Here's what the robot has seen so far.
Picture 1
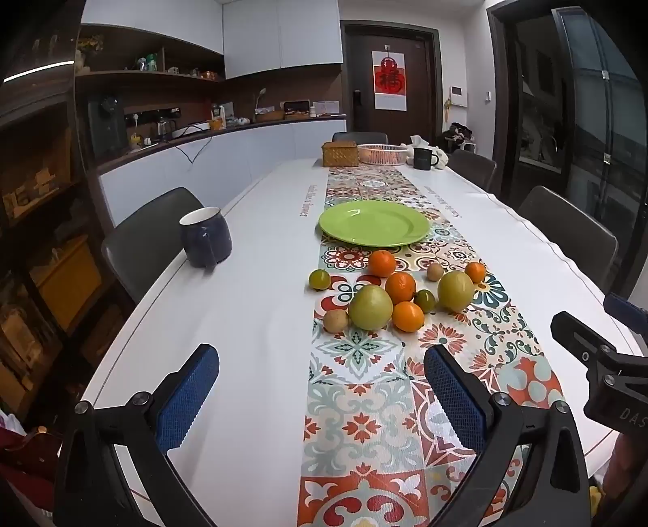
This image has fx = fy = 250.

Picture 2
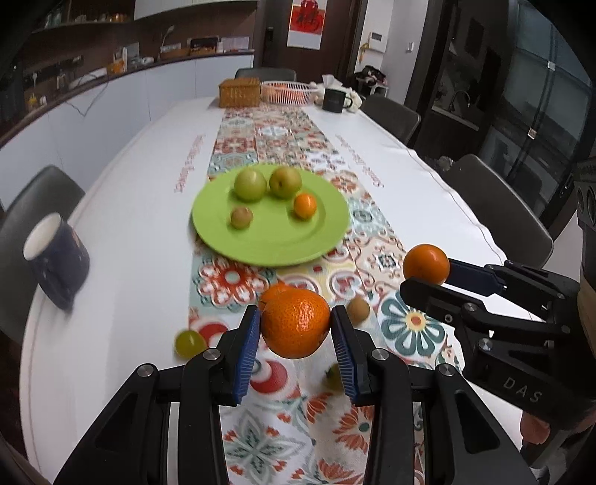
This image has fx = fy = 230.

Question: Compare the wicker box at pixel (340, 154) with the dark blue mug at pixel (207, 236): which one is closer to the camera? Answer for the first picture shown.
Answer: Of the wicker box at pixel (340, 154) and the dark blue mug at pixel (207, 236), the camera is closer to the dark blue mug.

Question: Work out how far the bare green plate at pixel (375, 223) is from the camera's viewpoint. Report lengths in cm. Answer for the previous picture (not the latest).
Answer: As far as I can tell, the bare green plate at pixel (375, 223) is 48.8cm from the camera.

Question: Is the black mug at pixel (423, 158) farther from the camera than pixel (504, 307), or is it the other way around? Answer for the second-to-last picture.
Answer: Of the two, the black mug at pixel (423, 158) and pixel (504, 307), the farther is the black mug at pixel (423, 158).

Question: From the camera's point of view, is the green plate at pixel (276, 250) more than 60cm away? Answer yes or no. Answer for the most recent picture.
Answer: No.

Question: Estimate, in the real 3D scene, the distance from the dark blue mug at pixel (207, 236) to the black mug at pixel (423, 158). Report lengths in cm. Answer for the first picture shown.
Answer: The estimated distance from the black mug at pixel (423, 158) to the dark blue mug at pixel (207, 236) is 96.1cm.

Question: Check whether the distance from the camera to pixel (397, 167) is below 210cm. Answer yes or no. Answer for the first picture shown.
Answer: Yes.

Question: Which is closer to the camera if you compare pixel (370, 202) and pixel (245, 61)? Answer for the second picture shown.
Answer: In the depth comparison of pixel (370, 202) and pixel (245, 61), the closer one is pixel (370, 202).

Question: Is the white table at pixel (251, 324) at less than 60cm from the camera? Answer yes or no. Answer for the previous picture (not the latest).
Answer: Yes.

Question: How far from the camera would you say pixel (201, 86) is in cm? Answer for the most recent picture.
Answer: The distance between the lens and pixel (201, 86) is 133.2cm.

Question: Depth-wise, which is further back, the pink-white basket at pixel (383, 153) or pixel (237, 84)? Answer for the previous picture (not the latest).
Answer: Comparing pixel (237, 84) and the pink-white basket at pixel (383, 153), the more distant object is pixel (237, 84).

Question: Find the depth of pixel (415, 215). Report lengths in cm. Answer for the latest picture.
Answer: From where the picture was taken, pixel (415, 215) is about 37.0cm away.

